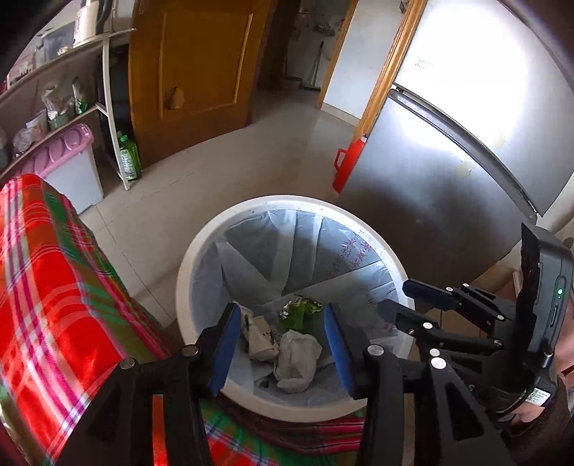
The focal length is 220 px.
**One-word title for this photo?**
Bin

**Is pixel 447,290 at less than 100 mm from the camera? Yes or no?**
no

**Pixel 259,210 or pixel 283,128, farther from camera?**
pixel 283,128

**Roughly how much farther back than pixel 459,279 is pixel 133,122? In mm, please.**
226

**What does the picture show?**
A black gripper is held over a round white bin with a grey liner and some crumpled rubbish inside, next to a table with a red checked cloth.

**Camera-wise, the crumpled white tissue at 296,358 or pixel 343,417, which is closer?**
pixel 343,417

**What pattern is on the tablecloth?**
It has a plaid pattern, mostly red with green and pale lines.

